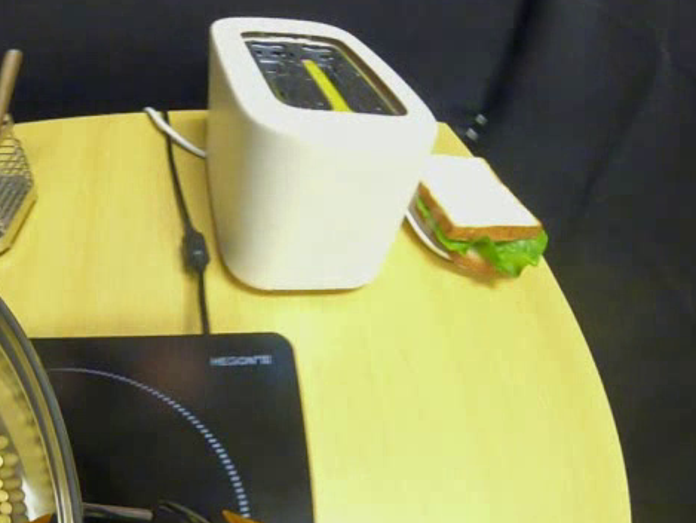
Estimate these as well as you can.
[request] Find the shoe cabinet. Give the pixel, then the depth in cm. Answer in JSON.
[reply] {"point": null, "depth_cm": null}
